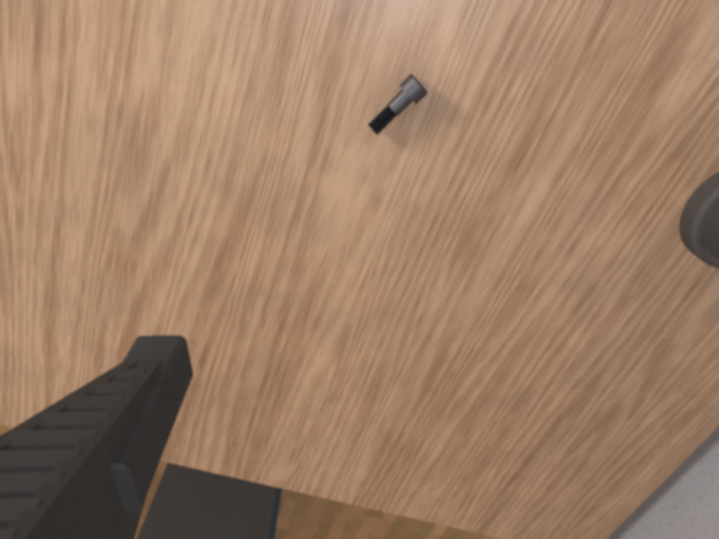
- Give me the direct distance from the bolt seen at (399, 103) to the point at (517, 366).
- Roughly 29.0cm.
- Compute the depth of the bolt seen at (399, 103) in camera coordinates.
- Roughly 35.7cm.
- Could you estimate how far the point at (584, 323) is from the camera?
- Roughly 47.1cm.
